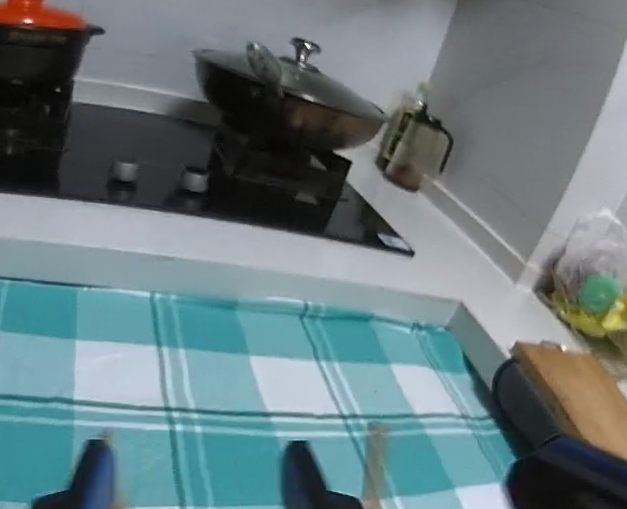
farther one between the surface at column 145, row 338 and the surface at column 514, row 382: The surface at column 514, row 382.
larger camera distance the surface at column 146, row 77 or the surface at column 472, row 456: The surface at column 146, row 77.
the surface at column 277, row 329 z-depth: 52.9 centimetres.
the surface at column 520, row 427 distance to camera: 52.1 centimetres.
